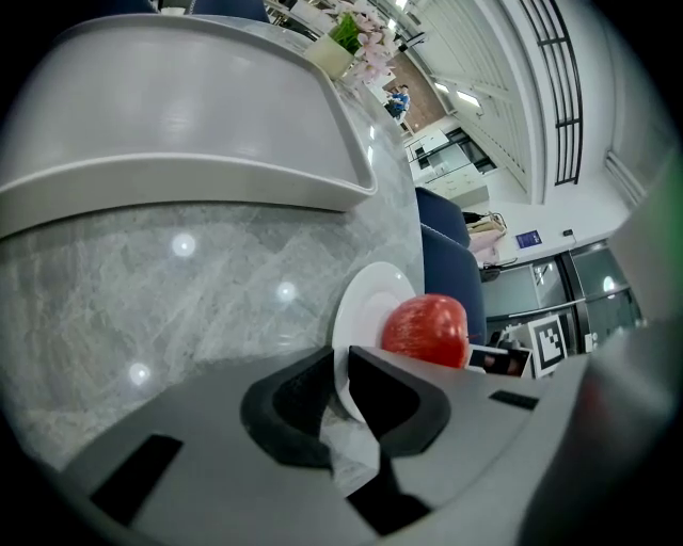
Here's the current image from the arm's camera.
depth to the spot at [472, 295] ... 294 millimeters.
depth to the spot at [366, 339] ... 129 millimeters.
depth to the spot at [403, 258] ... 225 millimeters.
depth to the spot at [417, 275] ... 253 millimeters.
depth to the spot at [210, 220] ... 69 millimeters.
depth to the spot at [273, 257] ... 92 millimeters.
